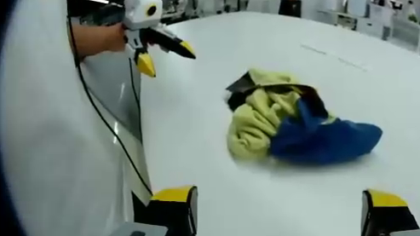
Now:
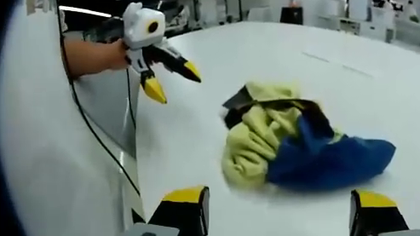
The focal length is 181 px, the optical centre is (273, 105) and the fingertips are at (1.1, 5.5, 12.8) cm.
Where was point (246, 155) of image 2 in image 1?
[250, 131]
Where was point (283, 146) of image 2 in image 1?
[284, 124]
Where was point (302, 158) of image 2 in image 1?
[300, 135]
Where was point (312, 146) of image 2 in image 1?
[310, 126]
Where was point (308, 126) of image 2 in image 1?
[307, 108]
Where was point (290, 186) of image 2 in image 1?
[290, 159]
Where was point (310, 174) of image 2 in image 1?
[307, 149]
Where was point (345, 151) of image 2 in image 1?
[337, 131]
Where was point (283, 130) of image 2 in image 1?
[283, 111]
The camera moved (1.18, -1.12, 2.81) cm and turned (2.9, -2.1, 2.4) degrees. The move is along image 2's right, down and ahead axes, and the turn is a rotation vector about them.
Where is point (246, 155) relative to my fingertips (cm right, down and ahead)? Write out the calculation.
In image 1: (250, 131)
Lens distortion: too large to triangulate
Estimated depth ≈ 19.8 cm
Right of the camera ≈ -3.1 cm
Down from the camera ≈ 5.7 cm
From the fingertips = (right, down, depth) - fingertips = (-3.1, 5.7, 19.8) - (1.1, 5.5, 12.8) = (-4.2, 0.2, 7.0) cm
Would the fingertips close on that exact spot? no
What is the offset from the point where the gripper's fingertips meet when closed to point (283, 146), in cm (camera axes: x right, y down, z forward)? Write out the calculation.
In image 1: (284, 124)
Lens distortion: too large to triangulate
Estimated depth ≈ 20.0 cm
Right of the camera = (x - centre x) * depth / focal length = (283 - 273) * 20.0 / 181 = 1.1 cm
Down from the camera = (y - centre y) * depth / focal length = (146 - 105) * 20.0 / 181 = 4.5 cm
From the fingertips = (right, down, depth) - fingertips = (1.1, 4.5, 20.0) - (1.1, 5.5, 12.8) = (0.0, -1.0, 7.2) cm
Would the fingertips close on that exact spot? no
